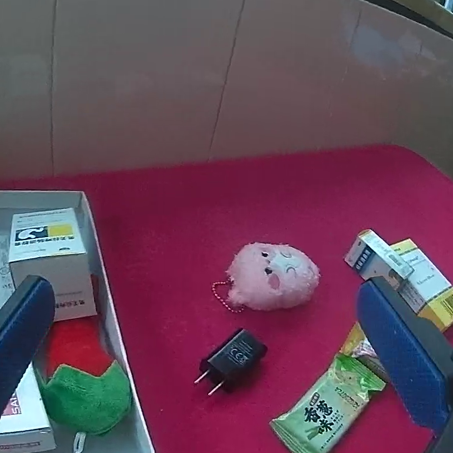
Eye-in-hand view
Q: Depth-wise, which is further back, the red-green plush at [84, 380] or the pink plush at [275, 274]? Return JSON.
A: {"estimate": "pink plush"}
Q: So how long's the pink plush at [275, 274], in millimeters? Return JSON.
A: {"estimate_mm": 78}
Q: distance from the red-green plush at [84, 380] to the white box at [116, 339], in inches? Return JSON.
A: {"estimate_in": 1.8}
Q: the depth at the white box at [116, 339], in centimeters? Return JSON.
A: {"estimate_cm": 20.5}
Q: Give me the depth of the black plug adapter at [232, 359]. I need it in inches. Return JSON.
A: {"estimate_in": 8.9}
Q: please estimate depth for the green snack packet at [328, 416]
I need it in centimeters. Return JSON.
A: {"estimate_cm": 20.2}
